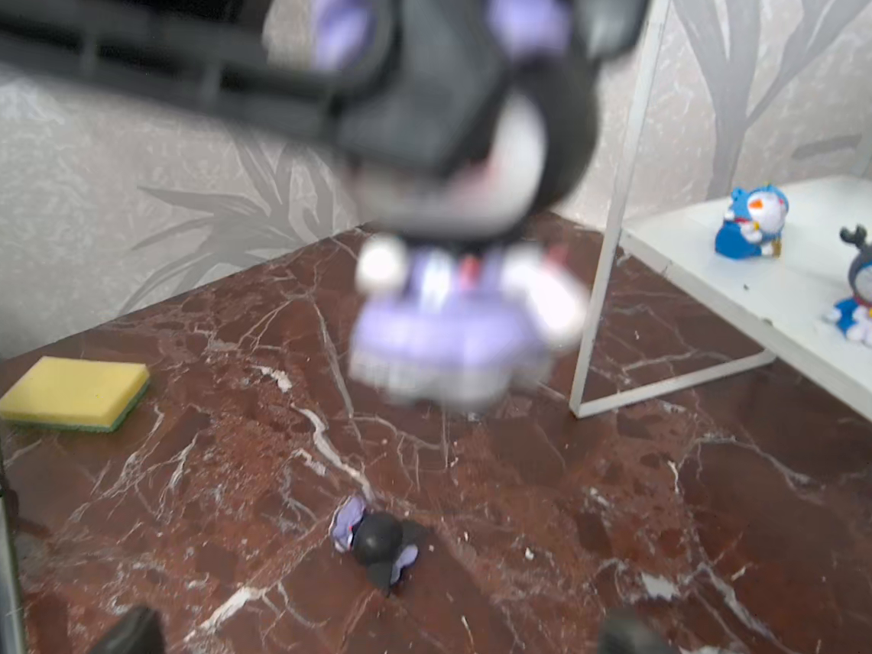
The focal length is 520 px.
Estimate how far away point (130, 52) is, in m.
0.06
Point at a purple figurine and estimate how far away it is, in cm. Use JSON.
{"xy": [372, 534], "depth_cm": 33.0}
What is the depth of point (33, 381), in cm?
49.0
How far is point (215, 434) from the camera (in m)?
0.45
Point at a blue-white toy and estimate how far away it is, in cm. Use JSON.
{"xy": [754, 219], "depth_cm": 29.1}
